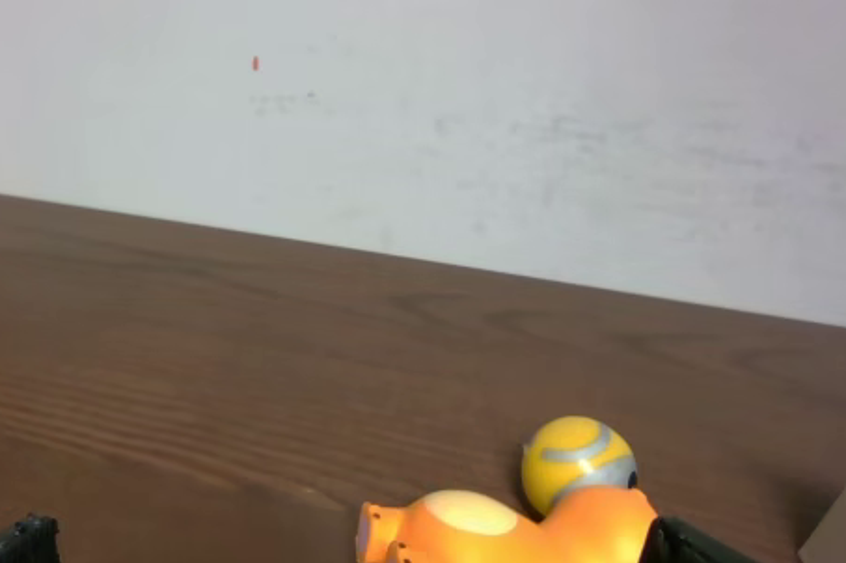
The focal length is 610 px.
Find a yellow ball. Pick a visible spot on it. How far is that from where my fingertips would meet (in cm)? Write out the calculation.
Where the fingertips would meet: at (335, 551), depth ≈ 9.5 cm
Yellow ball: at (580, 455), depth ≈ 30.0 cm
Ahead = object depth - fingertip depth = 30.0 - 9.5 = 20.5 cm
Right of the fingertips ≈ 11.9 cm
Down from the fingertips ≈ 2.5 cm
Total distance = sqrt(ahead^2 + right^2 + down^2) = sqrt(20.5^2 + 11.9^2 + 2.5^2) = 23.8 cm
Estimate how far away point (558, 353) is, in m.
0.486
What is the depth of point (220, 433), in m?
0.368
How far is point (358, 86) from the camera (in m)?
0.533
